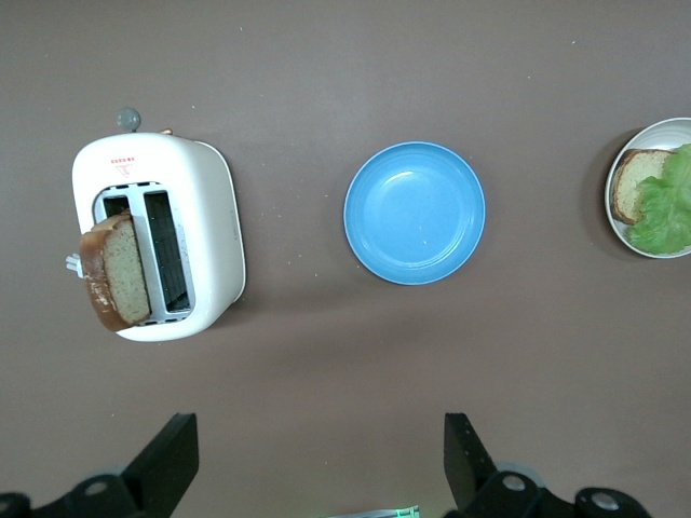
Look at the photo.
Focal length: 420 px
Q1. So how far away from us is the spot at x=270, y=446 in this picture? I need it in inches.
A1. 26.1 in or so.

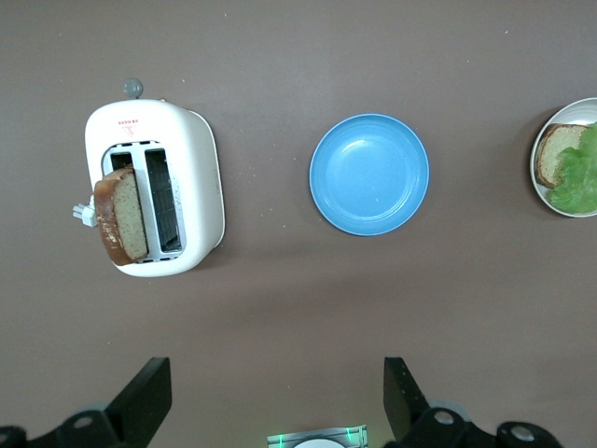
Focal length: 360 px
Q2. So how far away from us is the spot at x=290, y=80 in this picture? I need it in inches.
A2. 23.0 in or so.

